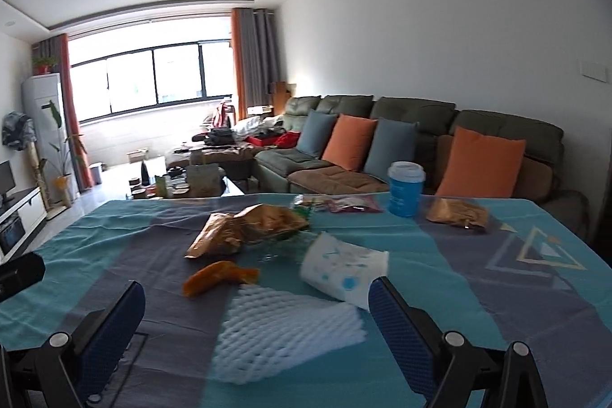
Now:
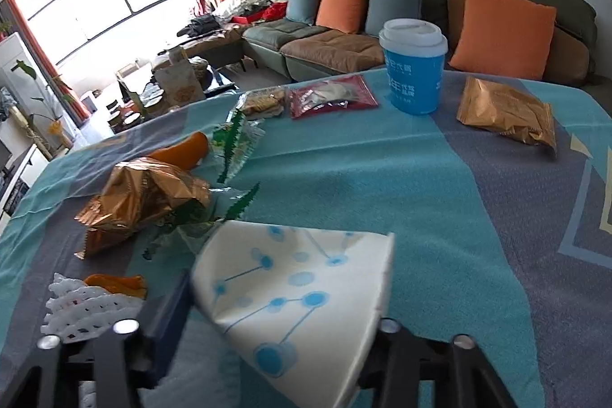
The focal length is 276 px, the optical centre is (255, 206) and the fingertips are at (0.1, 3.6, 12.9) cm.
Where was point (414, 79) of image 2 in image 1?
[404, 195]
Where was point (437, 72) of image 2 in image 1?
[417, 192]
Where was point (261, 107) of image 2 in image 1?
[312, 203]
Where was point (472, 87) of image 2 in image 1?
[438, 202]
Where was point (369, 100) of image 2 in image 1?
[376, 208]
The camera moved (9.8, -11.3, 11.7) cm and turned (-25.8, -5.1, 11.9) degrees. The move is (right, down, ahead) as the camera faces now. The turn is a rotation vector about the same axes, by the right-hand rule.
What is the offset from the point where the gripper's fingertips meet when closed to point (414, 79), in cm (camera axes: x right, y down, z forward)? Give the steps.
Same point in image 1: (404, 195)
Lens distortion: too large to triangulate
Depth: about 17.3 cm
Right of the camera: about 12.4 cm
Down from the camera: about -9.9 cm
Offset = (right, down, depth) - fingertips = (12.4, -9.9, 17.3) - (0.1, 3.6, 12.9) = (12.3, -13.5, 4.4) cm
Between the fingers? no
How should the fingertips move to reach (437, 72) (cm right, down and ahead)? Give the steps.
Same point in image 1: (417, 192)
Lens distortion: too large to triangulate
Depth: about 16.4 cm
Right of the camera: about 14.4 cm
Down from the camera: about -10.6 cm
Offset = (right, down, depth) - fingertips = (14.4, -10.6, 16.4) - (0.1, 3.6, 12.9) = (14.3, -14.2, 3.5) cm
Between the fingers? no
